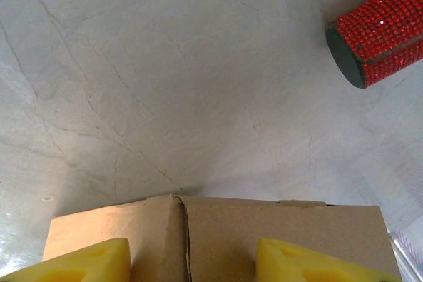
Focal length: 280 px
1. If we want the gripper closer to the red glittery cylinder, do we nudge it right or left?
Right.
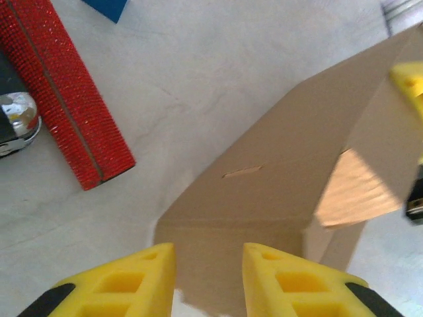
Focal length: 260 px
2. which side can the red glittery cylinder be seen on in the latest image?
Left.
